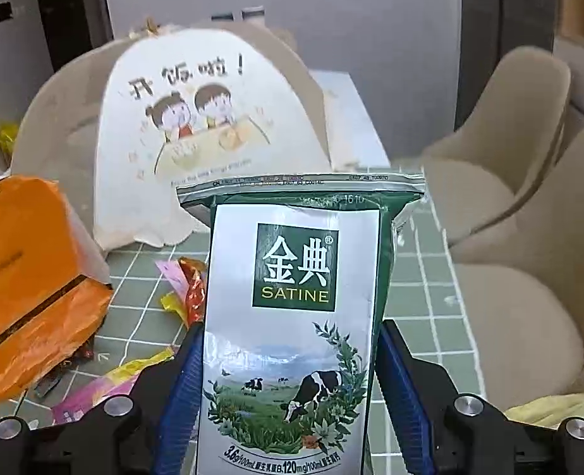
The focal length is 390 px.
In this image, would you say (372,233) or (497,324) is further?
(497,324)

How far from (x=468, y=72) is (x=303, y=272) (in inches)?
76.58

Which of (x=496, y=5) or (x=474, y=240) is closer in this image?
(x=474, y=240)

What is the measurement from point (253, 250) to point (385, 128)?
2.08 metres

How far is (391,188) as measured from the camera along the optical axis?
121 millimetres

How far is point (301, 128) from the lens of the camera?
1.853 feet

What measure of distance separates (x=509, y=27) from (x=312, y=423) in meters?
1.62

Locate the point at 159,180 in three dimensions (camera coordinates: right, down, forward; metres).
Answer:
(-0.174, -0.074, 0.489)

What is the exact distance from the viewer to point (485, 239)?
89.3 cm

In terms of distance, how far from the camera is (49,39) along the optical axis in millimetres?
2658

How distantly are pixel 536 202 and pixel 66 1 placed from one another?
4.11 m

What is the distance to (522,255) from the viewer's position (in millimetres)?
841

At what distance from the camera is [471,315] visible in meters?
0.77

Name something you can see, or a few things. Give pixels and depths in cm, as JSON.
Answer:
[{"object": "milk carton", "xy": [292, 346], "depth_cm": 10.6}]

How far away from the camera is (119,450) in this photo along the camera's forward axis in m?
0.07

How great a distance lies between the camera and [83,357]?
1.136 feet

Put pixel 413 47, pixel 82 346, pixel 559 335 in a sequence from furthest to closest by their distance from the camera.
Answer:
1. pixel 413 47
2. pixel 559 335
3. pixel 82 346

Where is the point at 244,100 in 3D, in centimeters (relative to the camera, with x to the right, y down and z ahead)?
(-6.8, -19.6, 53.4)
